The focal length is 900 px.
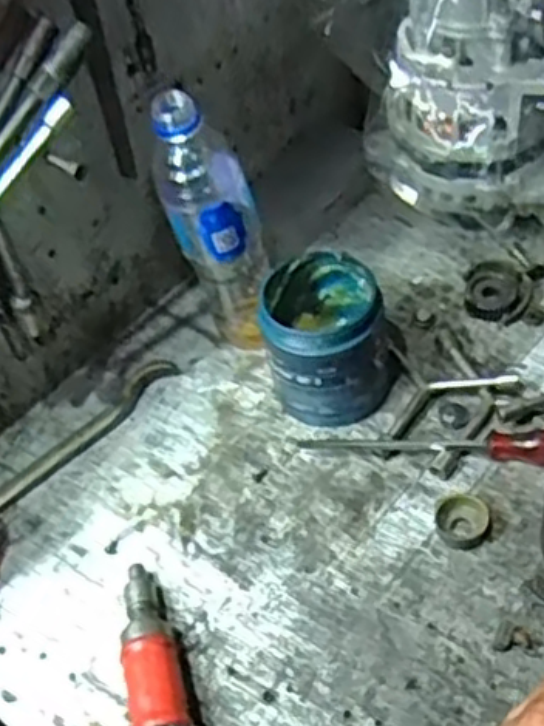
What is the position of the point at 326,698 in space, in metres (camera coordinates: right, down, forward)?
(0.035, 0.222, 0.570)

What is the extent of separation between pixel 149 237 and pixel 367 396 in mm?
230

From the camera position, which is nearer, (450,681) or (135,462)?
(450,681)

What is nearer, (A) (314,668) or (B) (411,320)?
(A) (314,668)

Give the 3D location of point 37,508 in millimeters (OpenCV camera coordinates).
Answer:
(-180, 115, 715)

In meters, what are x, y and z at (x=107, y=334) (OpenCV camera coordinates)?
(-0.139, -0.020, 0.817)

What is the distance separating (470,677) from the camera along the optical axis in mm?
563

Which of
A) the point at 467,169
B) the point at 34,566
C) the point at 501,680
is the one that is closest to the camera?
the point at 501,680

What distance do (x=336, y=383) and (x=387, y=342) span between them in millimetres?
90

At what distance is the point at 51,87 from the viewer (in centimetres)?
60.3

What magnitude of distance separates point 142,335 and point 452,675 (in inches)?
16.43

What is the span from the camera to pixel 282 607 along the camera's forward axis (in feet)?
2.040

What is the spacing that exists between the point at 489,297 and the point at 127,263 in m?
0.306

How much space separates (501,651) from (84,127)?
18.78 inches

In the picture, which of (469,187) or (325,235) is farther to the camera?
(325,235)

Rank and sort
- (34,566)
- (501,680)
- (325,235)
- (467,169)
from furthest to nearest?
(325,235) > (467,169) > (34,566) > (501,680)

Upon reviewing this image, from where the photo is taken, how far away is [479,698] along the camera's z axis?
55.2cm

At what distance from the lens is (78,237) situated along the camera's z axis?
75.3 centimetres

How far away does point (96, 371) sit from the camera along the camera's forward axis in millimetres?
812

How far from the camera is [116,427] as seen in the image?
0.757 metres

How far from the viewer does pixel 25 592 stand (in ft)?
2.185

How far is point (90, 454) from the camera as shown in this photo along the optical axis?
0.743m

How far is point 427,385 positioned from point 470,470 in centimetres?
8.2
